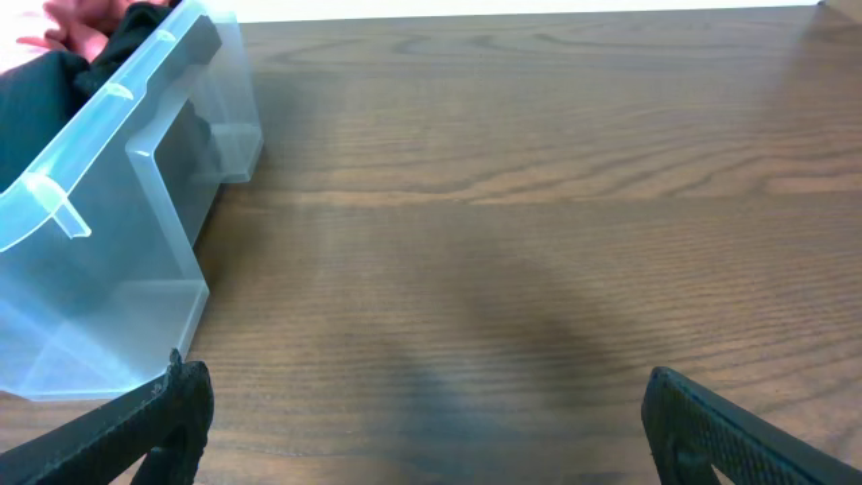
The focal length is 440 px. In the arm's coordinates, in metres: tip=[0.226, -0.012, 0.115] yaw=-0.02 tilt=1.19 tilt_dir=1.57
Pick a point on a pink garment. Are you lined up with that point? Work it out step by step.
Pink garment: at (46, 26)
Where the gripper would land if lowered straight down: below the image
Error right in the image ≈ -0.183 m
Error up in the image ≈ 0.175 m
Image right, in the arm's axes = (cos(yaw), sin(yaw)) = (cos(-0.02), sin(-0.02)) = (1.000, -0.020)
Image up, in the arm's axes = (-sin(yaw), cos(yaw)) = (0.020, 1.000)
Move = error right * image right + error up * image up = -0.183 * (1.000, -0.020) + 0.175 * (0.020, 1.000) = (-0.179, 0.179) m
Goal = tip + move = (0.226, -0.012) + (-0.179, 0.179) = (0.047, 0.167) m
Distance to move = sqrt((-0.179)^2 + 0.179^2) = 0.253 m
Lined up (within 0.02 m)? 0.253 >= 0.02, so no
